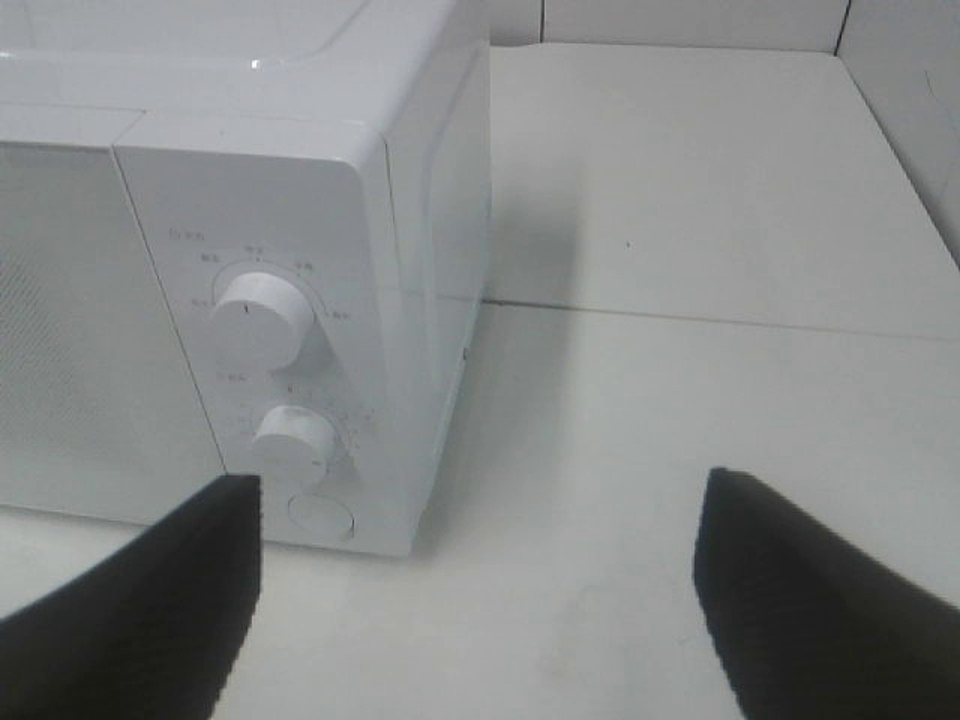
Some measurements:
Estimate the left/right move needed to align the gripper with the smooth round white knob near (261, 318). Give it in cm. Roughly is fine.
Around 8 centimeters left.

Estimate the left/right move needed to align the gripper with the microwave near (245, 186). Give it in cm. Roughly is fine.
Around 8 centimeters left.

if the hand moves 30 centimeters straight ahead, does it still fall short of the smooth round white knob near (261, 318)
No.

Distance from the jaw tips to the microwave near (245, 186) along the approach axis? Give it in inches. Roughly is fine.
7 inches forward.

